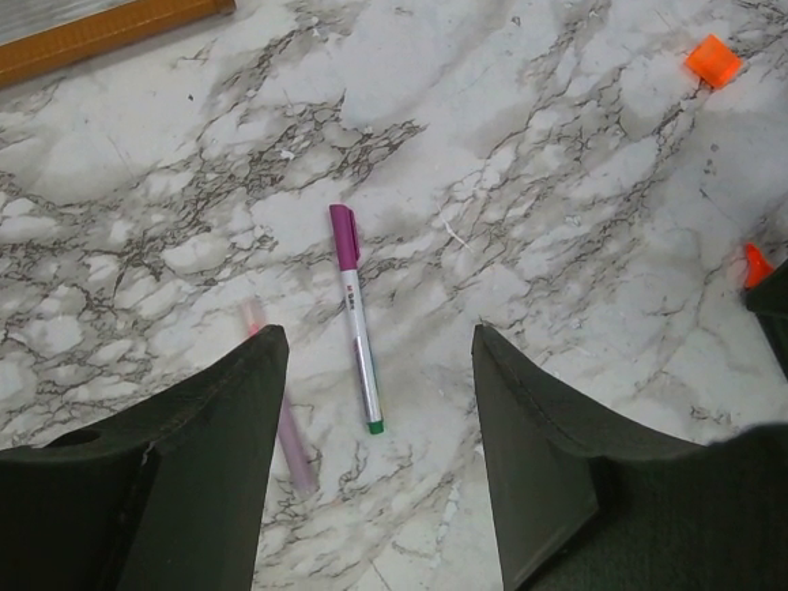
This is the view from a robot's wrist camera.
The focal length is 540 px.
### left or right: which way does the orange cap @ column 713, row 59 go to reach the purple cap @ column 342, row 229?
Left.

### Direction in the image for moving the orange cap @ column 713, row 59 to the purple cap @ column 342, row 229? Answer up or down.
Down.

### which way does the purple cap @ column 342, row 229 move in the image to get to the silver pen @ column 359, row 346, up or down?
Down.

